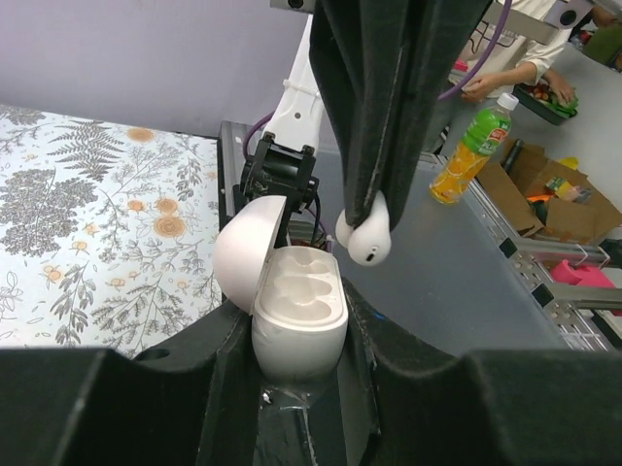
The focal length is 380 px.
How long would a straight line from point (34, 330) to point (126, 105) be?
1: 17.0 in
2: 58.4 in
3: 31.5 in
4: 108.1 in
1
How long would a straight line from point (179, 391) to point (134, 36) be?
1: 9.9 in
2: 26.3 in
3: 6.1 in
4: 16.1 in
2
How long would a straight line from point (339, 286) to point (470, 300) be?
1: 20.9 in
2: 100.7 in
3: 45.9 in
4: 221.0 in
1
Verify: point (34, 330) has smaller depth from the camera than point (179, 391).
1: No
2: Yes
1
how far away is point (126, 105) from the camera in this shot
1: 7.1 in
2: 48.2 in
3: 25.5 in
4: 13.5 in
3
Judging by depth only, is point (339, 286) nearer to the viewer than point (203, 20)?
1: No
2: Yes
2
